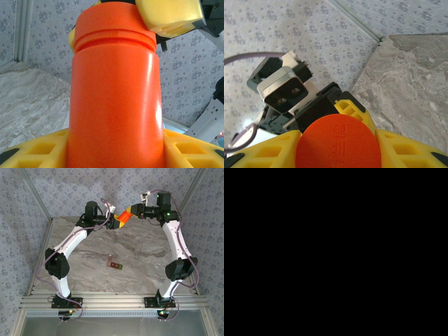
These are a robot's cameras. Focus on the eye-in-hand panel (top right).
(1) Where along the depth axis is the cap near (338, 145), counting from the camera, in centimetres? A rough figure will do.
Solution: Maybe 8 cm.
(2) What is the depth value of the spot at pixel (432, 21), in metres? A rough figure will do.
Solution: Looks like 0.50 m.
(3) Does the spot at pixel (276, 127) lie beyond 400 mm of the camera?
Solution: No
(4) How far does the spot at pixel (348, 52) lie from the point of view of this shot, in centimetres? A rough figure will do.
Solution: Around 85 cm.
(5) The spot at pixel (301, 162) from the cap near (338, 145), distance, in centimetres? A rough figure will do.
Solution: I get 2 cm.
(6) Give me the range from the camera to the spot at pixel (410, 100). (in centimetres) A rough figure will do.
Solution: I'd say 50 cm.
